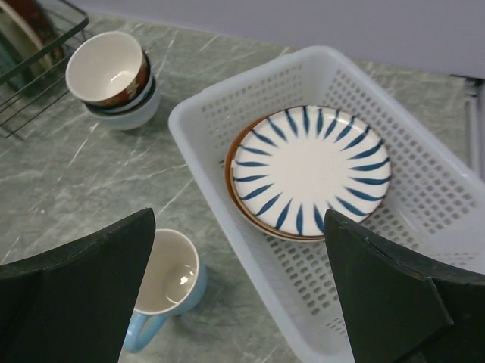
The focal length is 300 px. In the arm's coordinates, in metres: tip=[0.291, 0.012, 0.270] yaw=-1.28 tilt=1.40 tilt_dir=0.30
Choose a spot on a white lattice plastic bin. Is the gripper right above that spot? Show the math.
White lattice plastic bin: at (432, 212)
Where the gripper would land: (251, 279)
Gap right in the image ≈ 0.223 m
Gap up in the image ≈ 0.092 m
Image right, in the arm's axes = (cos(yaw), sin(yaw)) = (cos(-1.28), sin(-1.28)) = (0.287, -0.958)
Image up, in the arm's axes = (-sin(yaw), cos(yaw)) = (0.958, 0.287)
Move = gap right × image right + gap up × image up = 0.223 × (0.287, -0.958) + 0.092 × (0.958, 0.287) = (0.152, -0.187) m
New position = tip + move = (0.291, 0.012) + (0.152, -0.187) = (0.443, -0.175) m
Length of the move = √(0.152² + (-0.187)²) = 0.241 m
Lined up (within 0.02 m)? 0.241 ≥ 0.02, so no
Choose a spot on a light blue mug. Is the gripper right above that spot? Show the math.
Light blue mug: at (174, 283)
Where the gripper would land: (251, 279)
Gap right in the image ≈ -0.100 m
Gap up in the image ≈ 0.014 m
Image right, in the arm's axes = (cos(yaw), sin(yaw)) = (cos(-1.28), sin(-1.28)) = (0.287, -0.958)
Image up, in the arm's axes = (-sin(yaw), cos(yaw)) = (0.958, 0.287)
Move = gap right × image right + gap up × image up = -0.100 × (0.287, -0.958) + 0.014 × (0.958, 0.287) = (-0.015, 0.100) m
New position = tip + move = (0.291, 0.012) + (-0.015, 0.100) = (0.276, 0.112) m
Length of the move = √((-0.015)² + 0.100²) = 0.101 m
Lined up (within 0.02 m)? 0.101 ≥ 0.02, so no
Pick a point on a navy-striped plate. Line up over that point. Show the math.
Navy-striped plate: at (307, 160)
Where the gripper would land: (251, 279)
Gap right in the image ≈ 0.073 m
Gap up in the image ≈ 0.166 m
Image right, in the arm's axes = (cos(yaw), sin(yaw)) = (cos(-1.28), sin(-1.28)) = (0.287, -0.958)
Image up, in the arm's axes = (-sin(yaw), cos(yaw)) = (0.958, 0.287)
Move = gap right × image right + gap up × image up = 0.073 × (0.287, -0.958) + 0.166 × (0.958, 0.287) = (0.180, -0.022) m
New position = tip + move = (0.291, 0.012) + (0.180, -0.022) = (0.471, -0.010) m
Length of the move = √(0.180² + (-0.022)²) = 0.181 m
Lined up already (within 0.02 m)? 0.181 ≥ 0.02, so no
